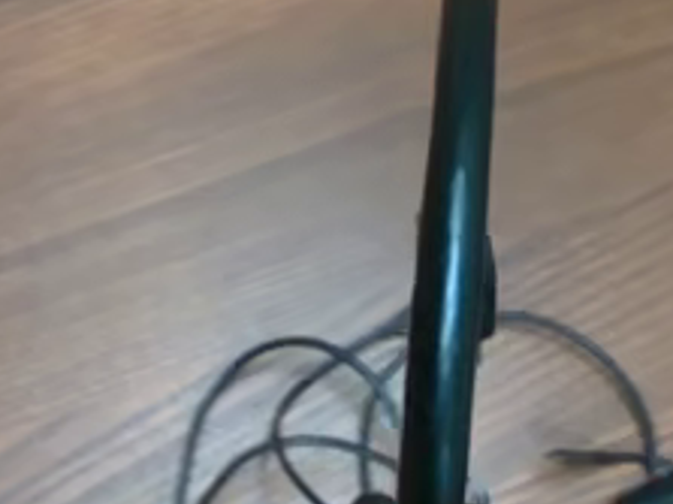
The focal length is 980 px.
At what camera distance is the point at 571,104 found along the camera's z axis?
23.85 inches

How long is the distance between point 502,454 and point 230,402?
14.6 centimetres

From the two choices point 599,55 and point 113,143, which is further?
point 599,55

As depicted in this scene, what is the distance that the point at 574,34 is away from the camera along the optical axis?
625 millimetres

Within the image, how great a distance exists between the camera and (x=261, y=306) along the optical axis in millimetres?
543

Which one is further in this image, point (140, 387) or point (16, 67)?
point (16, 67)

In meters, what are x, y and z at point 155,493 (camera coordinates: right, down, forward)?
(-0.088, 0.119, 0.504)

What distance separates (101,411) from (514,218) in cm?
25.2

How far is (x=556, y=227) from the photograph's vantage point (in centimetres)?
57.4

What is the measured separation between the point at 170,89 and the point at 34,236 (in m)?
0.116

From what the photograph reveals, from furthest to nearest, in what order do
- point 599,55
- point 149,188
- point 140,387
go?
point 599,55 > point 149,188 > point 140,387

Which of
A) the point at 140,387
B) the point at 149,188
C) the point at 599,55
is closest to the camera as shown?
the point at 140,387

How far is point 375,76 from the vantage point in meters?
0.600

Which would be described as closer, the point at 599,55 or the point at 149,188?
the point at 149,188

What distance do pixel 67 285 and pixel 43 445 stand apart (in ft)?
0.276

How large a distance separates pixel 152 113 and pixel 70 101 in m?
0.046

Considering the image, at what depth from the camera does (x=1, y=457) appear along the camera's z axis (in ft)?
1.654

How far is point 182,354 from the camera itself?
53.0 centimetres

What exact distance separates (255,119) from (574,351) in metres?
0.229

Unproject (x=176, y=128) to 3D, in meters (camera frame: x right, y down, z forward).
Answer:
(-0.091, -0.072, 0.576)

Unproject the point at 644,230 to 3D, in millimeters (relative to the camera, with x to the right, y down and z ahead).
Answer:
(186, -13, 579)

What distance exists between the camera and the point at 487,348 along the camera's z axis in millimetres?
545

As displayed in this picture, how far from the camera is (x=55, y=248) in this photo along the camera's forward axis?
0.544 meters
